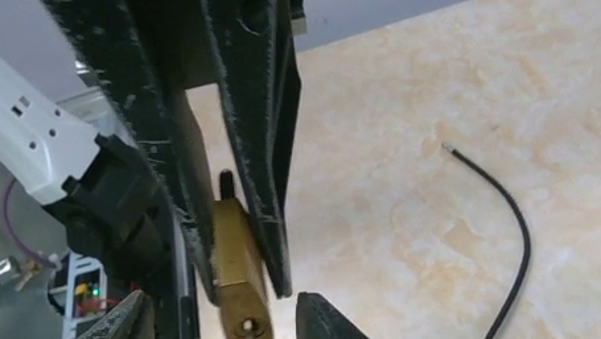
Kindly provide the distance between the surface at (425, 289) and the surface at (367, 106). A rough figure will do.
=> About 24 cm.
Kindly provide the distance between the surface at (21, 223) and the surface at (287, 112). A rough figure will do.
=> About 55 cm.
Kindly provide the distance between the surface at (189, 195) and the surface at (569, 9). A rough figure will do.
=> About 64 cm.
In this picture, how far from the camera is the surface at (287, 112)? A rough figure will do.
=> About 18 cm.
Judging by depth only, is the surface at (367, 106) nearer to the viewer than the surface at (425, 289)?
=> No.
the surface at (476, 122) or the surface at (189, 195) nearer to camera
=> The surface at (189, 195).
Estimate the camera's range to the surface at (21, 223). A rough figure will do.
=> About 63 cm.
